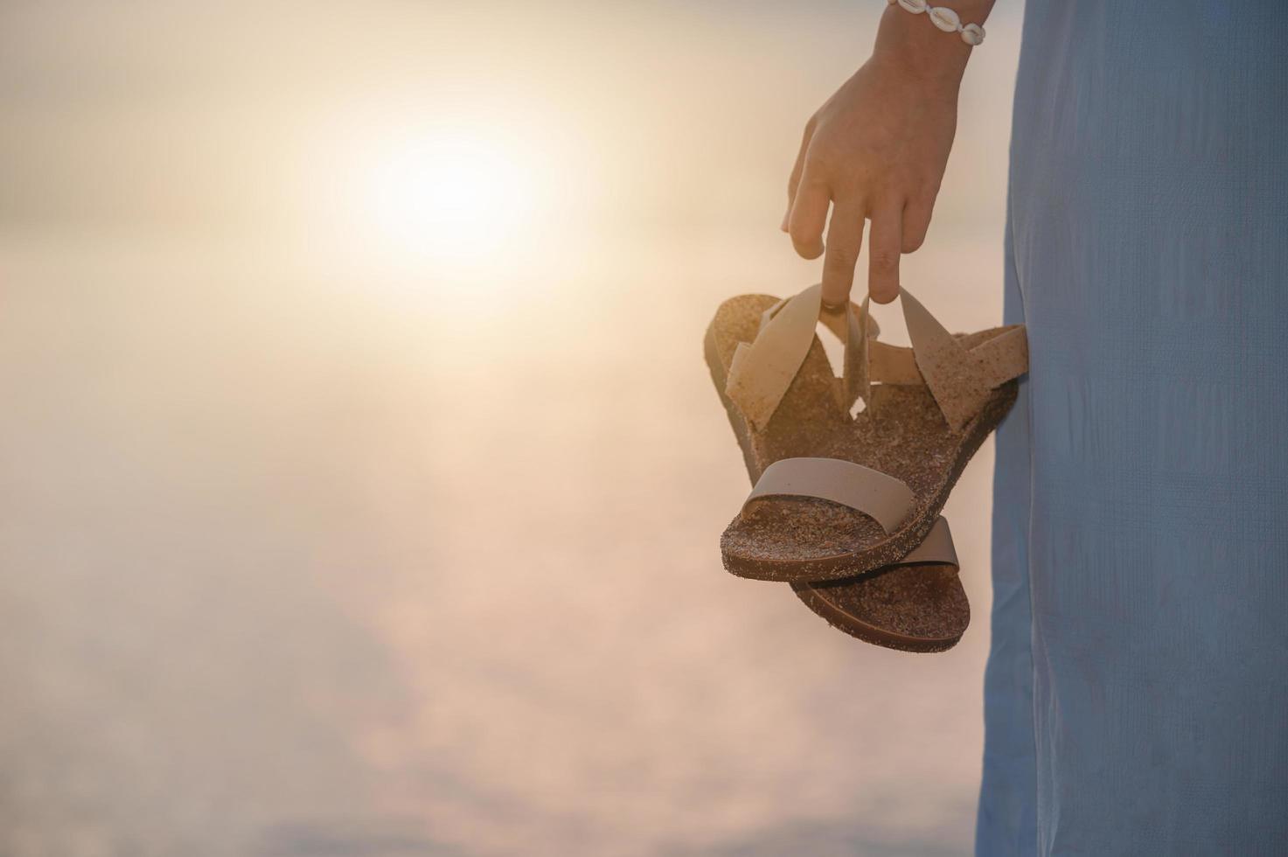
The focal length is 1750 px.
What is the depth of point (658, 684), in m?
1.57
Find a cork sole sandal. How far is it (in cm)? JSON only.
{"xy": [881, 593], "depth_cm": 103.6}
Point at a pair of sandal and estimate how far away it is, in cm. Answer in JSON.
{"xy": [857, 457], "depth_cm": 112.5}
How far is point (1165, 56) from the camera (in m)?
0.84
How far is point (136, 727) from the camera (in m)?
1.49
